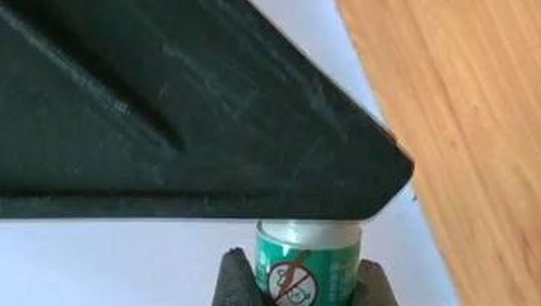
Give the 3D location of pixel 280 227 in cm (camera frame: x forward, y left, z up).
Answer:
(10.5, -0.2, -1.2)

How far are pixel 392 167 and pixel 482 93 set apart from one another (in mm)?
423

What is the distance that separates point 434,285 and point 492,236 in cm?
13.4

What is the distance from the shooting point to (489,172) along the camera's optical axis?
20.04 inches

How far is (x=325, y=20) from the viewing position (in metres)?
0.714

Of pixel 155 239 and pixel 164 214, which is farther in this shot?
pixel 155 239

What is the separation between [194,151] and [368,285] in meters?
0.042

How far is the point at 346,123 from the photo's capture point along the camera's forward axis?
0.095 meters

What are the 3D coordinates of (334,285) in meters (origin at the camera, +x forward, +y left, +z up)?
(0.107, -0.011, -0.022)

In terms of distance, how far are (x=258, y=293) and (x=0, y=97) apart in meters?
0.051

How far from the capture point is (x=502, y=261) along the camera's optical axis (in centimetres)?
52.5

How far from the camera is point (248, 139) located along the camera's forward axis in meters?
0.097

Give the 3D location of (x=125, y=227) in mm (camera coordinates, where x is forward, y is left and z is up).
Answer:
(606, 132, -70)

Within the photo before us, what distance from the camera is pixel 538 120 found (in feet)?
1.438

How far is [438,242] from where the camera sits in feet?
2.031

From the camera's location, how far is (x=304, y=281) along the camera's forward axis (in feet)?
0.347

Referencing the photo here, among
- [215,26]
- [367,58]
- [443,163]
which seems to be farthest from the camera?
[367,58]

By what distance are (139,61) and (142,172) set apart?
0.016 meters

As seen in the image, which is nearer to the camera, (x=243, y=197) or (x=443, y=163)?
(x=243, y=197)

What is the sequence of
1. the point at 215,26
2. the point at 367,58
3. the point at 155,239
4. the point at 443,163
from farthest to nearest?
1. the point at 367,58
2. the point at 155,239
3. the point at 443,163
4. the point at 215,26

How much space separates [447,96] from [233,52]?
46.5cm

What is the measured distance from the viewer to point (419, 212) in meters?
0.665

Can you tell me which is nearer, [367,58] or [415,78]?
[415,78]
